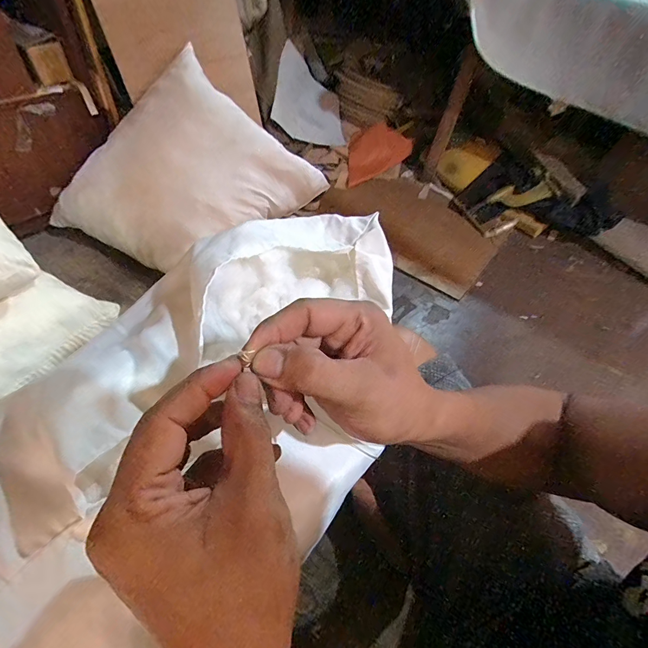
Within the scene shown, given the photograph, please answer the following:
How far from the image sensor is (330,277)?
0.401 meters

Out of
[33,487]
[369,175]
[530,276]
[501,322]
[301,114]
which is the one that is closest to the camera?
[33,487]

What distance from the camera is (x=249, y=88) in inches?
51.28

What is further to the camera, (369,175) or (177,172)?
(369,175)

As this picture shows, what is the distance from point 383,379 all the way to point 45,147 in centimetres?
133.2

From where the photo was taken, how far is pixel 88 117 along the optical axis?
1073 mm

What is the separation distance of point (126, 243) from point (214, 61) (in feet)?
2.433

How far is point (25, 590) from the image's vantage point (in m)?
0.178

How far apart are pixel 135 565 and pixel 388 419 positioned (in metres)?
0.131

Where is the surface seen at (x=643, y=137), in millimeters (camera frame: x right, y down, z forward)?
(968, -564, 1063)

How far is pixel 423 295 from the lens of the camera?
1183mm

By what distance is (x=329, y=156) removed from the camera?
163.7 cm

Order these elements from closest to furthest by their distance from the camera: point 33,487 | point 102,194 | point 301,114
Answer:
point 33,487, point 102,194, point 301,114

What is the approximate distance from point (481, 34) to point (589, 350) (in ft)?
3.610

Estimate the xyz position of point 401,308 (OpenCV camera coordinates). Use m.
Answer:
(0.248, -0.051, 1.129)

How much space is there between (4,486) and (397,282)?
109.1 cm

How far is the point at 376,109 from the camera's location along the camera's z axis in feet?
5.767

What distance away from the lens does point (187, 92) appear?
39.84 inches

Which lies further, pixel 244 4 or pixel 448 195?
pixel 448 195

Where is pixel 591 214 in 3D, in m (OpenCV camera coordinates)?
(1.003, -0.411, 1.314)

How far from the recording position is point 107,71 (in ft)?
3.415

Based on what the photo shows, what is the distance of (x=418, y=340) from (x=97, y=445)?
0.338 metres

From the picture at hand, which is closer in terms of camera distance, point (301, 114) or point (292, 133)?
point (292, 133)
